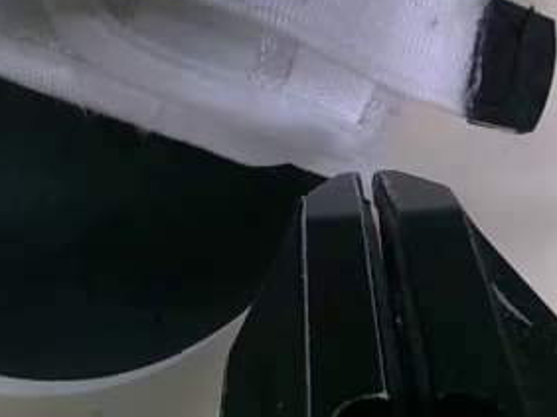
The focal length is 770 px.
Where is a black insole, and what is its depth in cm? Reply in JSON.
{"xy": [42, 240], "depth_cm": 12.3}
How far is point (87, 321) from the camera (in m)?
0.132
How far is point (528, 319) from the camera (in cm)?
7.0
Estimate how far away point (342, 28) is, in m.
0.127
